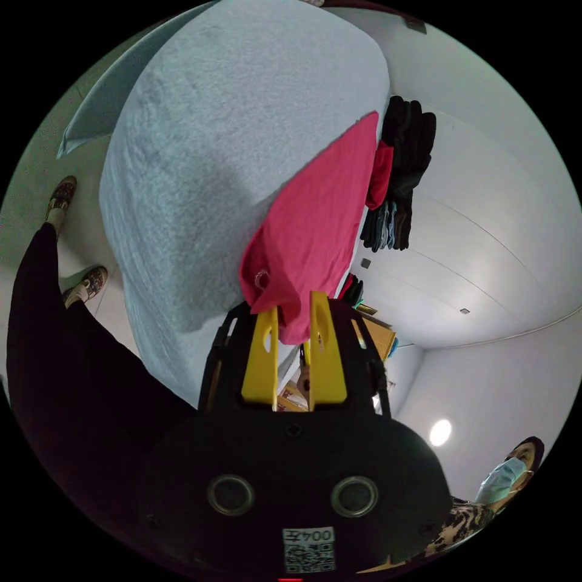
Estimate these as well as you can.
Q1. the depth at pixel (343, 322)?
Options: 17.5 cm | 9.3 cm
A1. 9.3 cm

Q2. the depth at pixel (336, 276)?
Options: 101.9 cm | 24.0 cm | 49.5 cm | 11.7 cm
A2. 49.5 cm

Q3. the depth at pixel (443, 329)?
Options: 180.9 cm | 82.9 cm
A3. 180.9 cm

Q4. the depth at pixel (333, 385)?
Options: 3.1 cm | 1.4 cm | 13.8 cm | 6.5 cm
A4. 6.5 cm

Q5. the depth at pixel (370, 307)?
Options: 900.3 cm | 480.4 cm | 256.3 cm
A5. 256.3 cm

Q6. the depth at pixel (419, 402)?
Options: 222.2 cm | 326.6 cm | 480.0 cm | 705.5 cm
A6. 222.2 cm

